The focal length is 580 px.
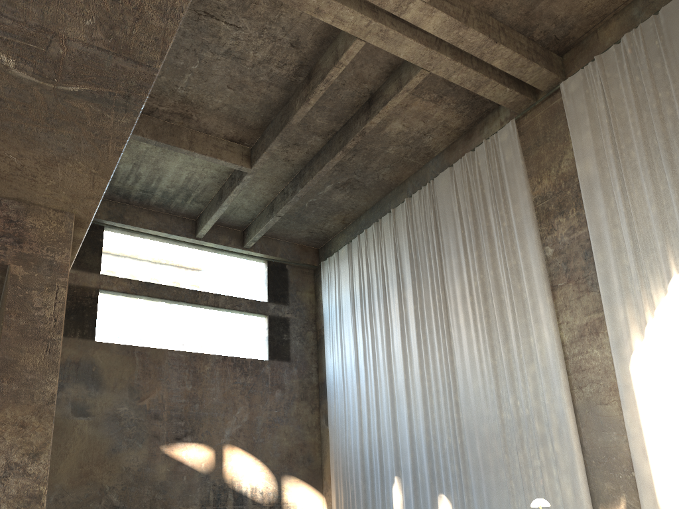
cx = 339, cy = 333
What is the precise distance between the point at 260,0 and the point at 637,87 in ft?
20.8

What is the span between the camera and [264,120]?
12.5 m

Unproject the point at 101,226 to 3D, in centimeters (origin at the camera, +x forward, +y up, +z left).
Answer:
(1515, 278, 618)

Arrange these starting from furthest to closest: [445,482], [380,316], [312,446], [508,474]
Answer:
[312,446] > [380,316] > [445,482] > [508,474]

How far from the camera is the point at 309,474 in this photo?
16332 mm

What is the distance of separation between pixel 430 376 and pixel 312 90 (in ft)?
21.0

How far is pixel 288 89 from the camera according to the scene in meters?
11.6

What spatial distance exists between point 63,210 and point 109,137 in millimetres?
1233

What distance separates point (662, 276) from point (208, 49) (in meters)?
8.59

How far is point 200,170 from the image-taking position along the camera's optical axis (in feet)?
46.2

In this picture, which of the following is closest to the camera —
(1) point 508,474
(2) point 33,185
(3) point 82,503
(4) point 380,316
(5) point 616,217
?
(2) point 33,185

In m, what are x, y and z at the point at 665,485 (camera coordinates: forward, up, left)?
(8.37, -2.19, -4.68)

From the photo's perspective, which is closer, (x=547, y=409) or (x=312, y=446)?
(x=547, y=409)

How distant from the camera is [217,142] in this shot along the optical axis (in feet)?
42.2

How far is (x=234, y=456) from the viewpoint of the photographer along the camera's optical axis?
50.2 ft

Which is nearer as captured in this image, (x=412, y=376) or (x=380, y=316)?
(x=412, y=376)

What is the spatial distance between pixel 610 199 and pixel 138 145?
9.80 m

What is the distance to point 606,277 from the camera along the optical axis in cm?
957

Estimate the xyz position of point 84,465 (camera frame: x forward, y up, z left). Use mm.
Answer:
(13307, -3023, 5822)

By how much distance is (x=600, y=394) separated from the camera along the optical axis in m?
9.57

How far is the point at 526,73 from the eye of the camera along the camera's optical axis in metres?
10.7

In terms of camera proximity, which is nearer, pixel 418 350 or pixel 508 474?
pixel 508 474

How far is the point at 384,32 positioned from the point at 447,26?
1029 millimetres
